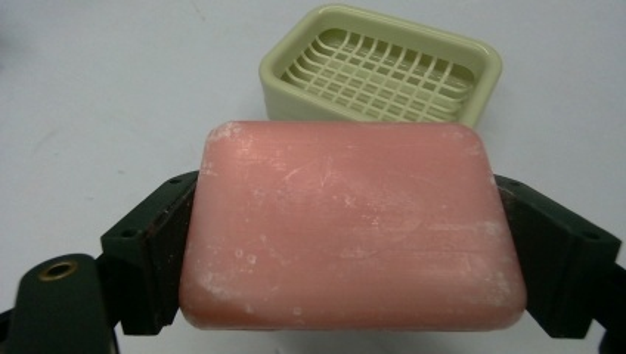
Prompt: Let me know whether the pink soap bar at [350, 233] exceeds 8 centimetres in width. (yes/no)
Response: No

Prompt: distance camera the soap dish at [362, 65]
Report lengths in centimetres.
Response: 20.2 centimetres

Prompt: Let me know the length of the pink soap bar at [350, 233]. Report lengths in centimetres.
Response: 7.2 centimetres

